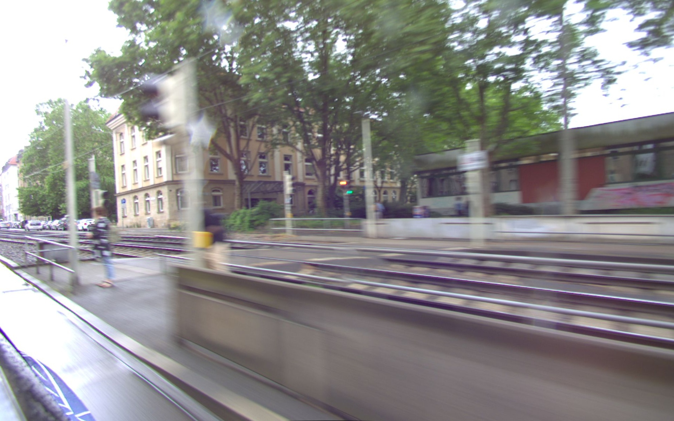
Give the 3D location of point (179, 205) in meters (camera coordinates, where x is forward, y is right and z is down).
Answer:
(36.99, -16.12, -0.43)

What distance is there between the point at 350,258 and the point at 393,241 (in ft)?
11.2

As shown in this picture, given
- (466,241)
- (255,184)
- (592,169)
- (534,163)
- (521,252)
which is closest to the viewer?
(521,252)

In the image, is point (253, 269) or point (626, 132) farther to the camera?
point (626, 132)

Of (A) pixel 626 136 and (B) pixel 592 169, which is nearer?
(A) pixel 626 136

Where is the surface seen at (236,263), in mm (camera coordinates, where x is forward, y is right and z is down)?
(11797, -3214, 1778)

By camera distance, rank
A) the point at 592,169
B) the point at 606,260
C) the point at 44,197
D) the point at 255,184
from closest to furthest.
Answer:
the point at 606,260 → the point at 592,169 → the point at 255,184 → the point at 44,197

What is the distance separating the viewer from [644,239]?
9.50 meters

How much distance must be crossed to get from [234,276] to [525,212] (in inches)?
716

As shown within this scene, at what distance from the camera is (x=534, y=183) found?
23.0m

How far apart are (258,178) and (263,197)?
4167 millimetres

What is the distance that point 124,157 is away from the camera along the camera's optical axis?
44997mm

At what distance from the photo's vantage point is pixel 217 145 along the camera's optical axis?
1366 inches

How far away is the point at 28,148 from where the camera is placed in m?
64.1

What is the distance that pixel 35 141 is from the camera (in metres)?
67.1

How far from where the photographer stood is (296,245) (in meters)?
17.0

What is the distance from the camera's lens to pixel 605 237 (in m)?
9.88

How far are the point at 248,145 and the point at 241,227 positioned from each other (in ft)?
58.5

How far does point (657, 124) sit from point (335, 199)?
106ft

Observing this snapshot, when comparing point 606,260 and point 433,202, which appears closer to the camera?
point 606,260

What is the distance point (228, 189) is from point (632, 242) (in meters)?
35.7

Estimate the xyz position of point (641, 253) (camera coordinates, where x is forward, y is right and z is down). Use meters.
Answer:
(8.99, 7.94, 1.11)

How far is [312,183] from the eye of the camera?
159 ft
